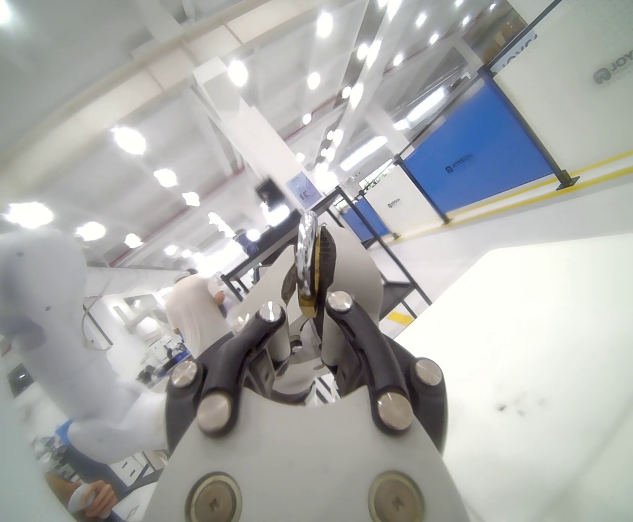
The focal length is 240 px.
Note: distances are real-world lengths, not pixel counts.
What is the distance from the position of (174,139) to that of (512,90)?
4775mm

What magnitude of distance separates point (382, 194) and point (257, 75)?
3065 millimetres

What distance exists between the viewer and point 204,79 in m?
3.110

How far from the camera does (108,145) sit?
3.489 meters

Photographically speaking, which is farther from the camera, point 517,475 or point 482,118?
point 482,118

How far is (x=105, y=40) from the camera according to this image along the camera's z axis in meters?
2.654

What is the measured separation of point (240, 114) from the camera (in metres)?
3.901

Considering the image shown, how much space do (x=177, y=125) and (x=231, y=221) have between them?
116.81 inches

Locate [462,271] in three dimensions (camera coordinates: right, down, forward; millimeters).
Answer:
(1286, 180, 1959)

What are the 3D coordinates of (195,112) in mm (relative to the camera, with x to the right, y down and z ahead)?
(-1987, -2390, 4051)

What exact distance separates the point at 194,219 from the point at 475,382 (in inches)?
272.75

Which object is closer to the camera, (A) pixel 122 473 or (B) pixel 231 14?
(A) pixel 122 473

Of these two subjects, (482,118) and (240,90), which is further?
(240,90)

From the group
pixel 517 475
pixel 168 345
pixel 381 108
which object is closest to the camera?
pixel 517 475

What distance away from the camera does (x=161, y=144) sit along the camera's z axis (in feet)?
13.462

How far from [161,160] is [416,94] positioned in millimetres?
7035

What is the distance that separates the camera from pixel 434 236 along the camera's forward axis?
3073mm

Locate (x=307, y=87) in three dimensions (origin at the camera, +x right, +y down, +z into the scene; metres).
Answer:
(-0.041, -3.583, 5.142)

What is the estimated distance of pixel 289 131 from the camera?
6.069 metres

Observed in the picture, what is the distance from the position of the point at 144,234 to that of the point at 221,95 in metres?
4.133

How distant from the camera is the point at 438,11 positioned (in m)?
4.753

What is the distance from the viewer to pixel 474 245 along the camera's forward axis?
211.9 centimetres

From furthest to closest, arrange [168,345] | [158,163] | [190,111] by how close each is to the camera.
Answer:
[168,345], [158,163], [190,111]
